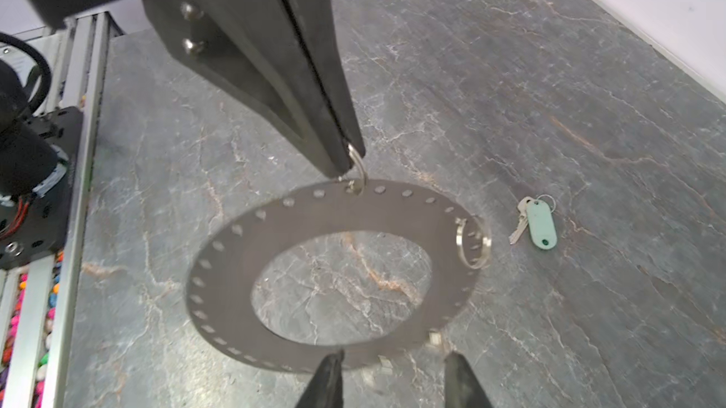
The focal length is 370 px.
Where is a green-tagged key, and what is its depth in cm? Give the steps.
Location: (539, 213)
Edge pixels: (535, 199), (546, 249)
Apparent size = sqrt((546 - 535)^2 + (249 - 199)^2) = 51 px
Actual size: about 4.6 cm
Distance = focal length * actual size / apparent size = 370 * 4.6 / 51 = 33.4 cm
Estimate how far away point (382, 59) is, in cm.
51.0
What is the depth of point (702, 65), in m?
0.466
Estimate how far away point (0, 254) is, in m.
0.364
